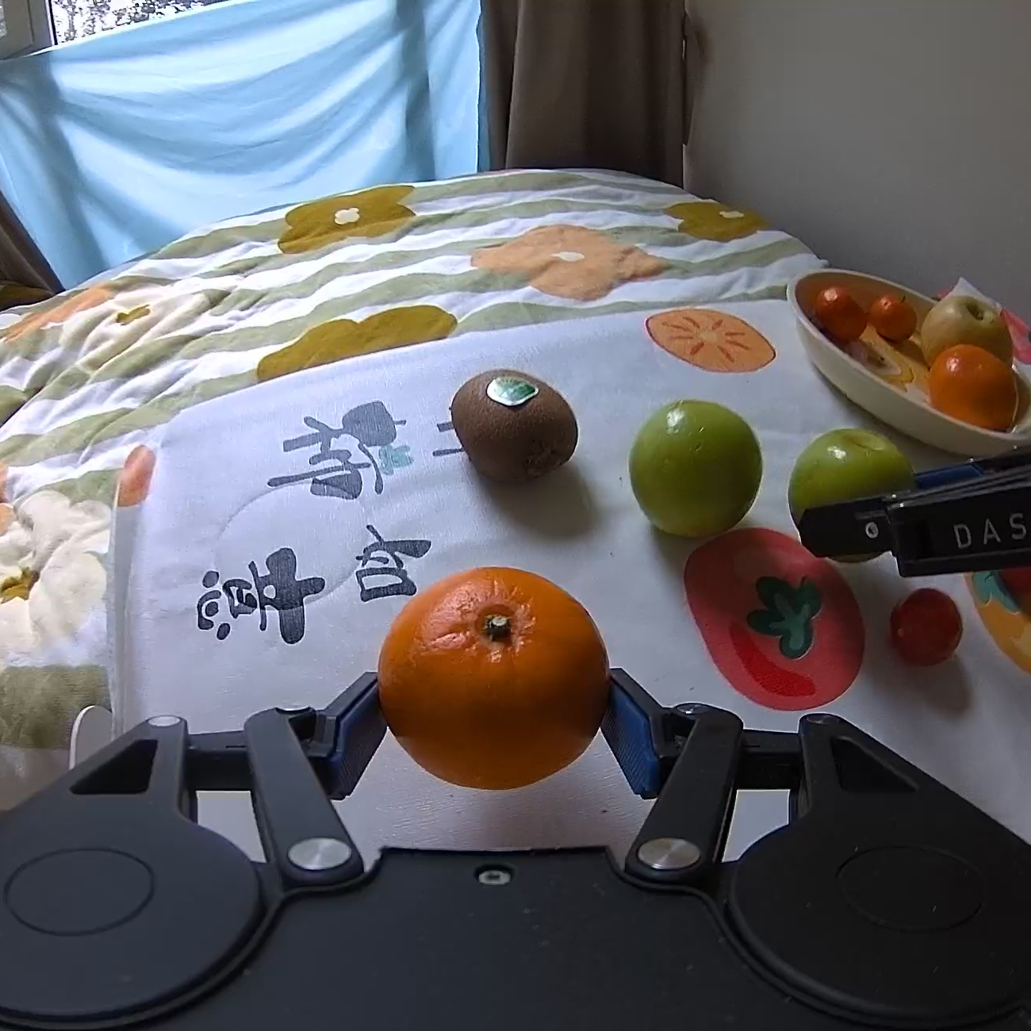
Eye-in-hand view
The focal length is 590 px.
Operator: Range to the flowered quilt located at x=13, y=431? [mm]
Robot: ~641 millimetres
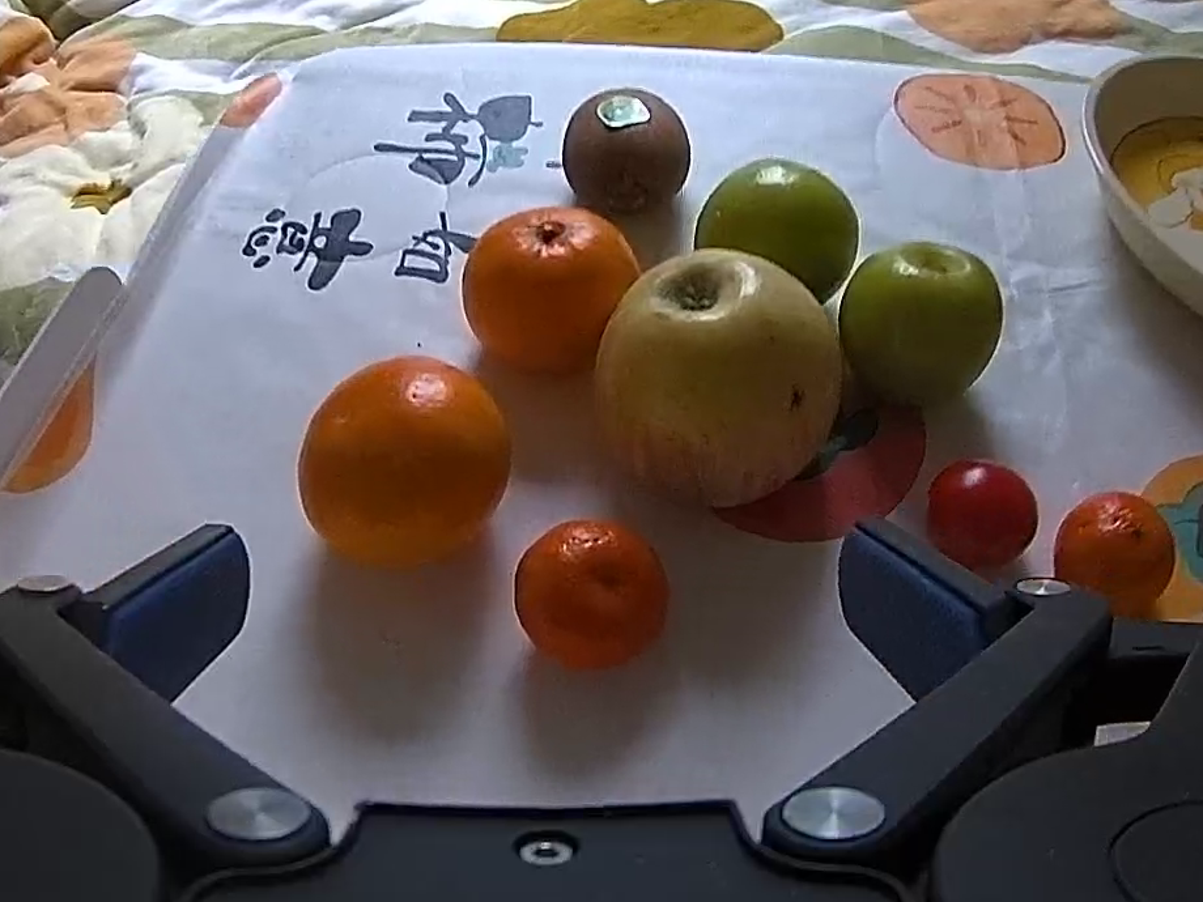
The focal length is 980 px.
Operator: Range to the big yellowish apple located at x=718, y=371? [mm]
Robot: ~249 millimetres
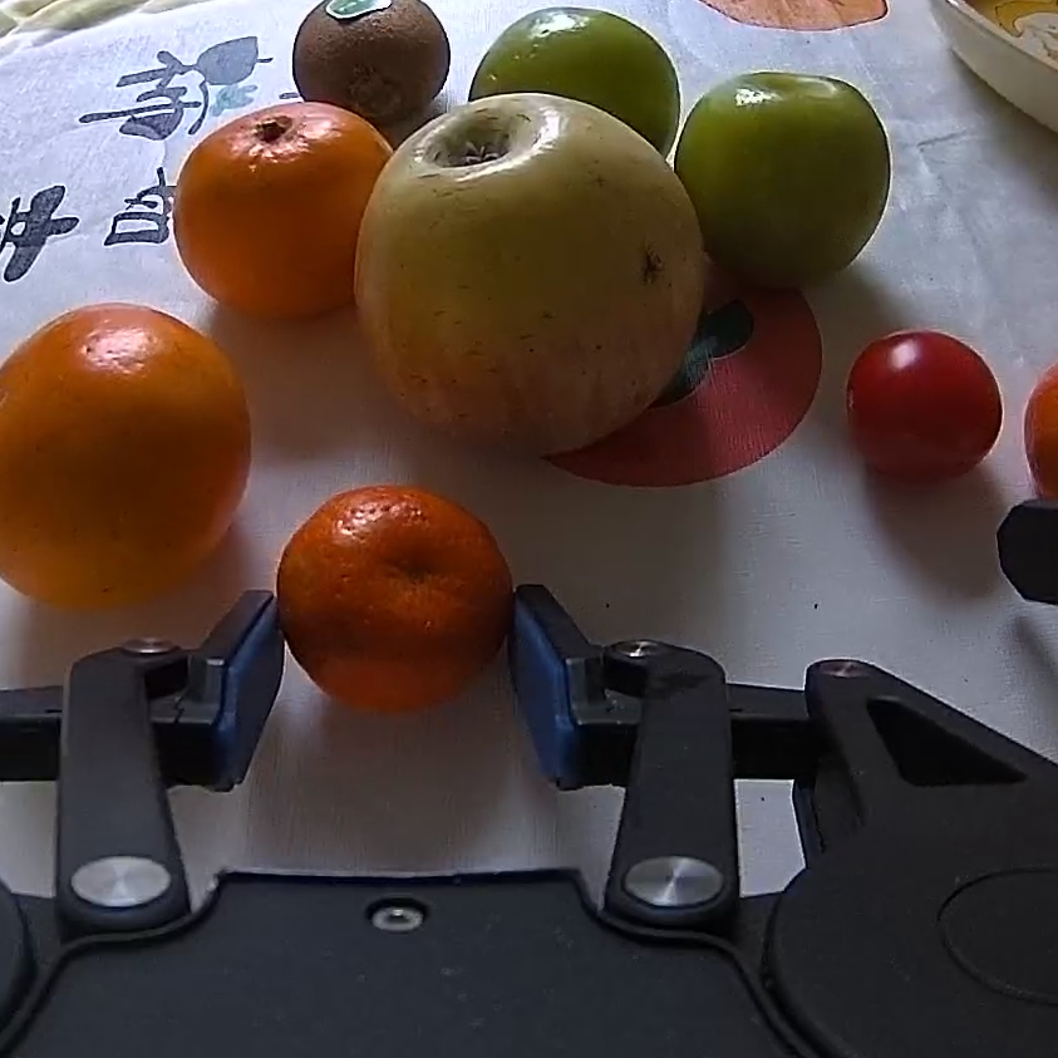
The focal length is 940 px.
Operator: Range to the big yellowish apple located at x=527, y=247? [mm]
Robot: ~158 millimetres
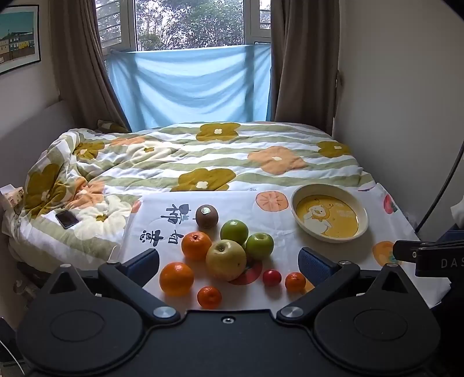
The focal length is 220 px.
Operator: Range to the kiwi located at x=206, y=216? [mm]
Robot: ~450 millimetres
